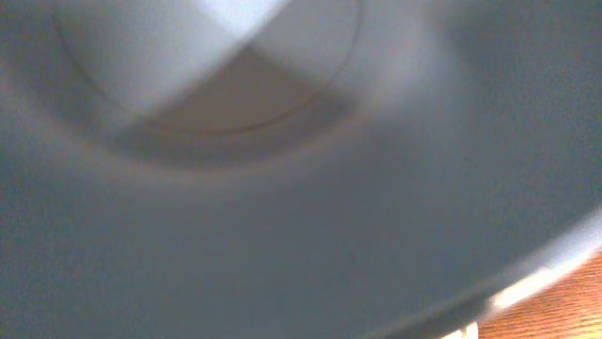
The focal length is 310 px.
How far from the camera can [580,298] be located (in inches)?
5.03

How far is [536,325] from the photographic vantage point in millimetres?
124
